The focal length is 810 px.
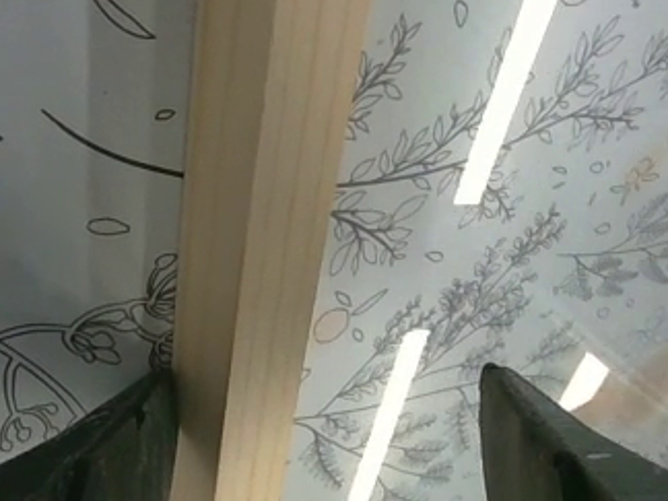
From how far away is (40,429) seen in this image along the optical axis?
13.8cm

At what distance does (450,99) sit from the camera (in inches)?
6.04

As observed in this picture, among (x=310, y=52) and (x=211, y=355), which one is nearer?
(x=310, y=52)

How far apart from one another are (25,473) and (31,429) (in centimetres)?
4.7

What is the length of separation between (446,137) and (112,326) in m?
0.072

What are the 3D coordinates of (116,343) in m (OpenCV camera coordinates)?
(-0.037, 0.016, 0.138)

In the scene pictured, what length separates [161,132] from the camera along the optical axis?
0.399 feet

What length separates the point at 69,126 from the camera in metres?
0.113

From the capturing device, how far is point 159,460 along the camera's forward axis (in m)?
0.133

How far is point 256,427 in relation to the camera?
143 mm

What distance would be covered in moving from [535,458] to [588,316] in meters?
0.139

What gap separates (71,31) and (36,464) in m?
0.055

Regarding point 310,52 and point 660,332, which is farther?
point 660,332

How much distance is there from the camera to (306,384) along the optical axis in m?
0.174

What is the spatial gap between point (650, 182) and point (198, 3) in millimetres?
145

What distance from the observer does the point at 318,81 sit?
11.5cm

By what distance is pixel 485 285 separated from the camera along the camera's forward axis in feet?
0.638

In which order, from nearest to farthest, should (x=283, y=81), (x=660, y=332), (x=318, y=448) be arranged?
(x=283, y=81) → (x=318, y=448) → (x=660, y=332)

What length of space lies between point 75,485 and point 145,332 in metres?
0.051

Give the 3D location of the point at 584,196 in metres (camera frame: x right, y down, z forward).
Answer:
(0.062, -0.013, 0.199)

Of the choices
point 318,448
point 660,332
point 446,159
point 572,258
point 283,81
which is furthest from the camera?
point 660,332

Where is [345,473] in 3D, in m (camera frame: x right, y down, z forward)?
(0.003, 0.057, 0.204)

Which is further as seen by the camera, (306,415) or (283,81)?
(306,415)
